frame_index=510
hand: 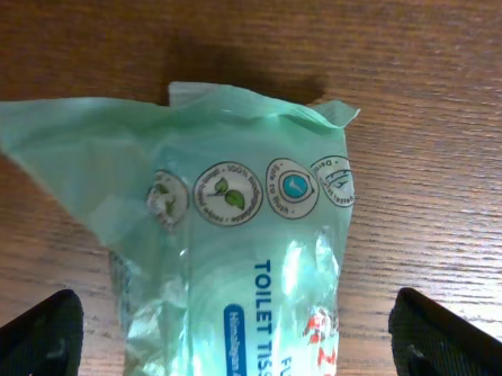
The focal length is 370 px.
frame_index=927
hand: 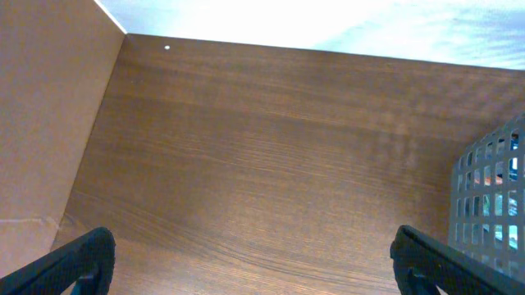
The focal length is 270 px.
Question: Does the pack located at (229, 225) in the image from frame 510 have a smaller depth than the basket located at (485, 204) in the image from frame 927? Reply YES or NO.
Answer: YES.

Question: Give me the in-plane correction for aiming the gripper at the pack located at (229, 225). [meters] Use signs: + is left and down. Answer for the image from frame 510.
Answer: [+0.004, -0.028]

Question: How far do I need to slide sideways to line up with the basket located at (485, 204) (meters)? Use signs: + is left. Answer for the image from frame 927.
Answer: -0.282

